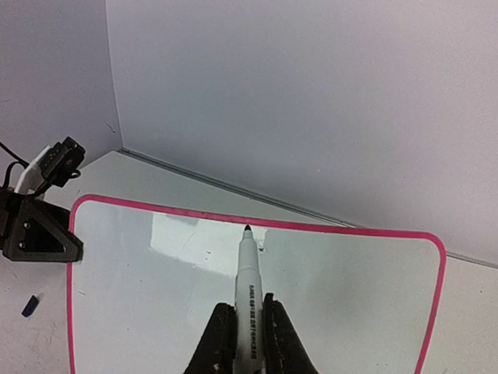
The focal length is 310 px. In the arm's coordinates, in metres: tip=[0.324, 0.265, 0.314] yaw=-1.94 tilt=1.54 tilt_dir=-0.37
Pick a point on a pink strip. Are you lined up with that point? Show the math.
Pink strip: at (380, 234)
Spot straight below the gripper: (253, 314)
Offset right in the picture ≈ 0.102 m
Offset up in the picture ≈ 0.107 m
Picture right, in the arm's axes = (cos(yaw), sin(yaw)) = (cos(-1.94), sin(-1.94)) = (-0.361, -0.933)
Picture up, in the arm's axes = (-sin(yaw), cos(yaw)) = (0.933, -0.361)
Move = offset right × picture right + offset up × picture up = 0.102 × (-0.361, -0.933) + 0.107 × (0.933, -0.361) = (0.063, -0.134) m
Goal = tip + move = (0.324, 0.265) + (0.063, -0.134) = (0.387, 0.131) m
Length of the move = √(0.063² + (-0.134)²) = 0.148 m
Lined up (within 0.02 m)? 0.148 ≥ 0.02, so no
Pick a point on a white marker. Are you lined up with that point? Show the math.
White marker: at (248, 362)
Spot straight below the gripper: (253, 314)
Offset right in the picture ≈ -0.002 m
Offset up in the picture ≈ -0.022 m
Picture right, in the arm's axes = (cos(yaw), sin(yaw)) = (cos(-1.94), sin(-1.94)) = (-0.361, -0.933)
Picture up, in the arm's axes = (-sin(yaw), cos(yaw)) = (0.933, -0.361)
Move = offset right × picture right + offset up × picture up = -0.002 × (-0.361, -0.933) + (-0.022) × (0.933, -0.361) = (-0.020, 0.010) m
Goal = tip + move = (0.324, 0.265) + (-0.020, 0.010) = (0.304, 0.275) m
Length of the move = √((-0.020)² + 0.010²) = 0.022 m
Lined up (within 0.02 m)? 0.022 ≥ 0.02, so no
